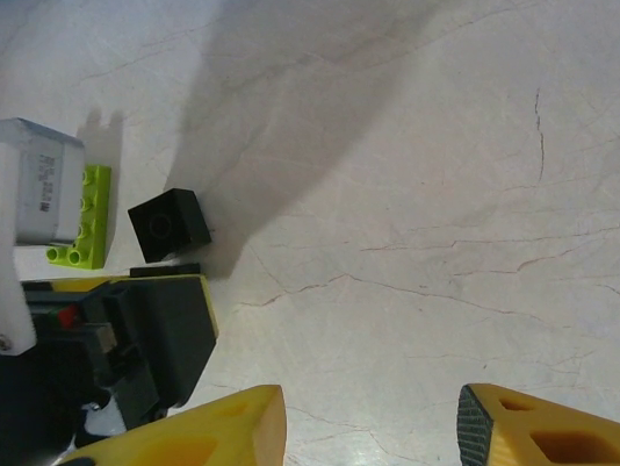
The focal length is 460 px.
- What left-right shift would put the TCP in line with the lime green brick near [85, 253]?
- Best guess: 16.9 cm left.
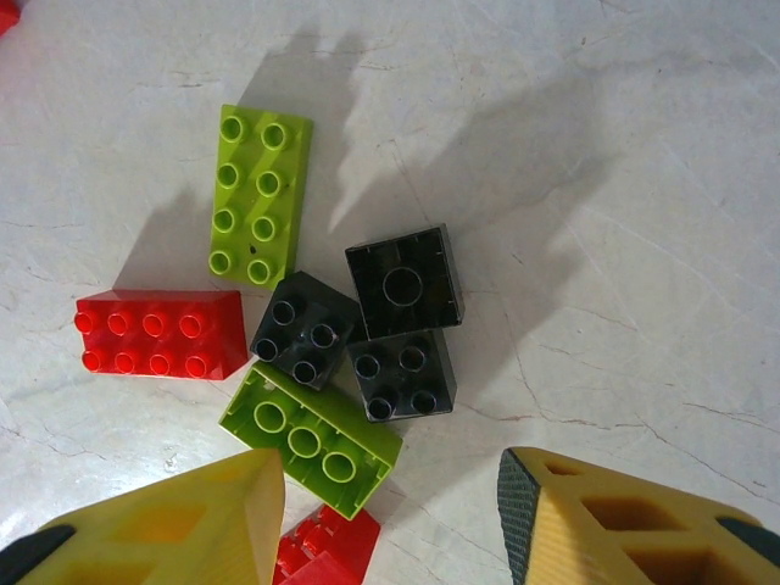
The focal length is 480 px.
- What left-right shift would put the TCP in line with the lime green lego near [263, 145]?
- Best guess: 4.4 cm left.
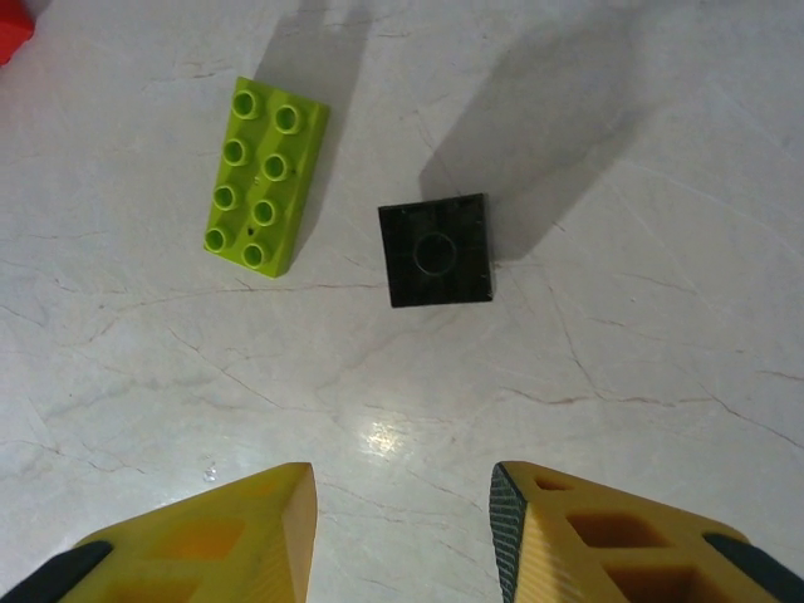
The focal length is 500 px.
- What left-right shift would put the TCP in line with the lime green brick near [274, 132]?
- Best guess: 4.3 cm left.
